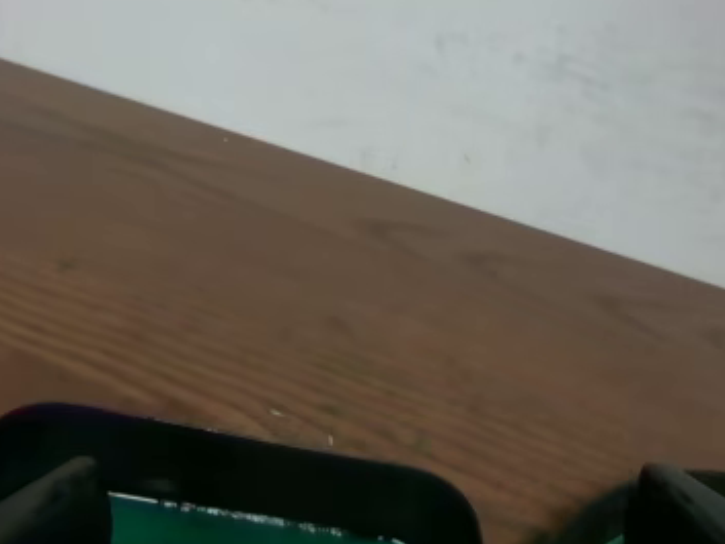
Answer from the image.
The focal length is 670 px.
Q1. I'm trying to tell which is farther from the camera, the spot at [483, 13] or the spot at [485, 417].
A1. spot at [483, 13]

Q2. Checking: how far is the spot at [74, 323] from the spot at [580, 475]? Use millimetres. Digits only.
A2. 287

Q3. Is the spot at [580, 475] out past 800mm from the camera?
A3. No.

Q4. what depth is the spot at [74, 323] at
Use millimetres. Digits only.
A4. 363

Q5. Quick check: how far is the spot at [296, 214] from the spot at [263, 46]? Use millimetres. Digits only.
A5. 161

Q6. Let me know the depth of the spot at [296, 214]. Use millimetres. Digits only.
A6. 526

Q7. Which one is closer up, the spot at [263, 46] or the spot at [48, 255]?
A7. spot at [48, 255]

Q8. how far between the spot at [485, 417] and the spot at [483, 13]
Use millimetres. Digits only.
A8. 328

